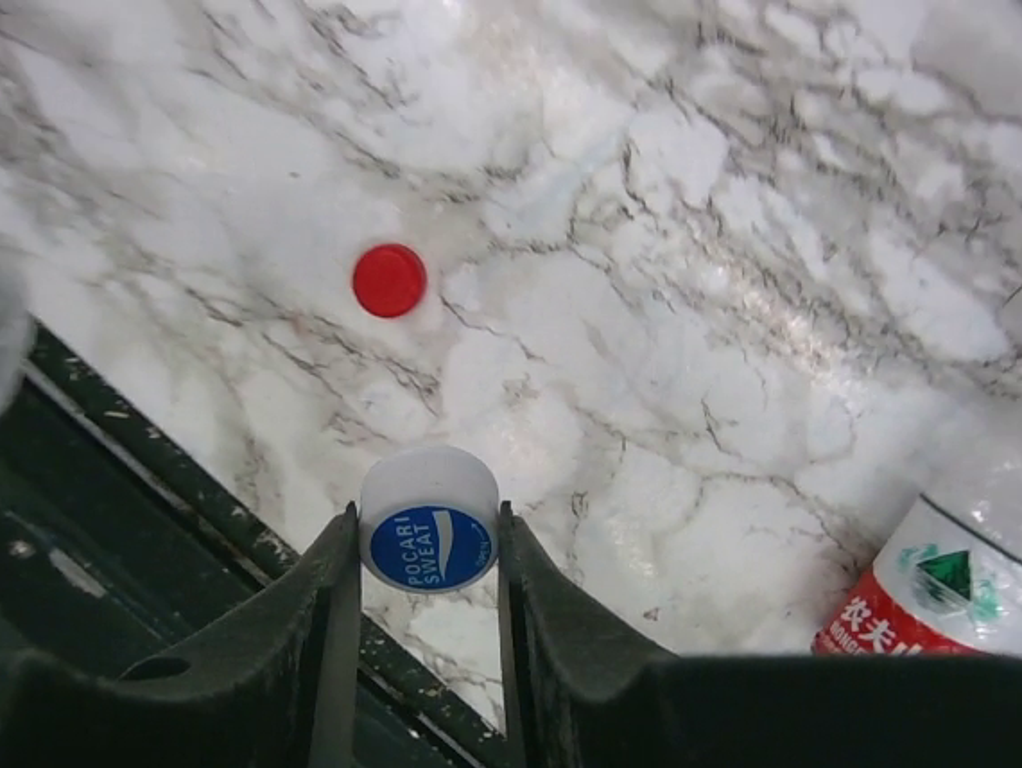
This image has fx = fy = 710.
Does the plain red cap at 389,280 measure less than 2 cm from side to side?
no
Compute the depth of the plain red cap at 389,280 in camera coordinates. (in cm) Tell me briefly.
Somewhere near 30.3 cm.
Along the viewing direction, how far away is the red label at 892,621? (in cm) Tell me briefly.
Somewhere near 28.2 cm.
